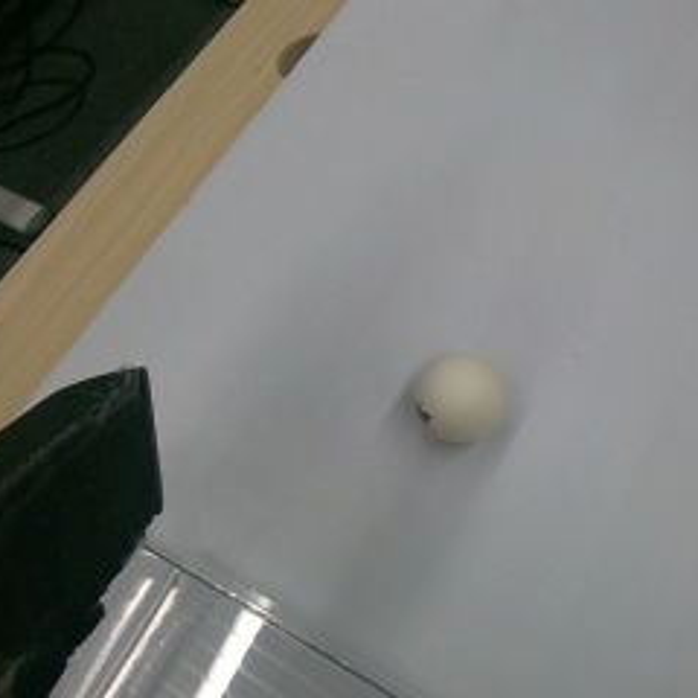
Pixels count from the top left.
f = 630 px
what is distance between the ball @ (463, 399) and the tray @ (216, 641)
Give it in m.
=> ~0.153 meters
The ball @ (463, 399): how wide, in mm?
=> ~46 millimeters
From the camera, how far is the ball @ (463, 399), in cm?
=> ~27.3 centimeters
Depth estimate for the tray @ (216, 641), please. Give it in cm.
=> ~27.8 centimeters
